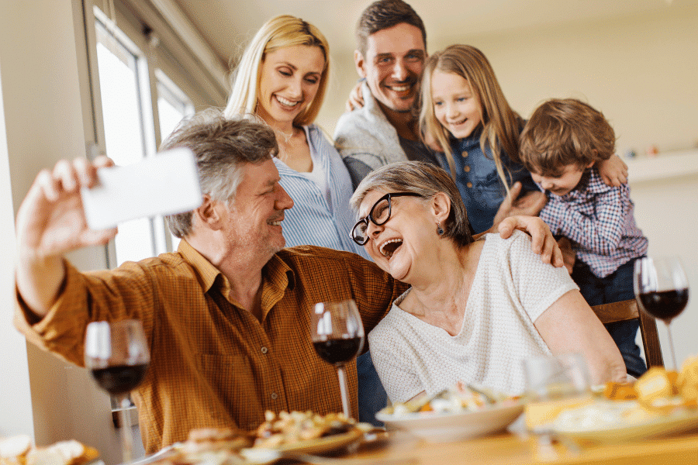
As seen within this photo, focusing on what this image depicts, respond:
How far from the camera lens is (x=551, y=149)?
2.23 m

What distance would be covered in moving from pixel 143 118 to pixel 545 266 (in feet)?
6.76

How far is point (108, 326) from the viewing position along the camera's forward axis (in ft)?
2.82

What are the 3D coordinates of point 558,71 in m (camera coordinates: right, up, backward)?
(0.93, 0.72, -2.54)

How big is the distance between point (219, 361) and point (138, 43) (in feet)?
6.11

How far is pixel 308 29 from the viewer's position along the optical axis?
7.43 feet

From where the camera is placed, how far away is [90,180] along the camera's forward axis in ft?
2.80

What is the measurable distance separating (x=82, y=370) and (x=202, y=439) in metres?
0.90

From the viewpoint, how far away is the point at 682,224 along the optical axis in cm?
261

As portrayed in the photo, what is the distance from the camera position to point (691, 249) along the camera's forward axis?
2.60 metres

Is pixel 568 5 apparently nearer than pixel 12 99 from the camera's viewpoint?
No

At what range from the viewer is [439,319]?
1.59 meters

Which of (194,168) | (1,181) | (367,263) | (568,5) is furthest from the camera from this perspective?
(568,5)

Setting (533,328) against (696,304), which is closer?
(533,328)

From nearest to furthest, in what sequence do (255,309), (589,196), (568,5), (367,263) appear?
(255,309), (367,263), (589,196), (568,5)

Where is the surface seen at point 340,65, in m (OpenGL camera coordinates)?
(-0.04, 0.72, -2.46)

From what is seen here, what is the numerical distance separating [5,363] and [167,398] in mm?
387

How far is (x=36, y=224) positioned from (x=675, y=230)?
2.60 metres

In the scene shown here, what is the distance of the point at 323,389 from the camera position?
1.47 meters

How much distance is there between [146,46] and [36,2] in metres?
1.19

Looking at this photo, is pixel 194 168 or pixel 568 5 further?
pixel 568 5

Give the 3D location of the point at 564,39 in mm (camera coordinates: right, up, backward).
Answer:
(996, 895, -2637)

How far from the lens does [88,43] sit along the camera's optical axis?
1979 mm
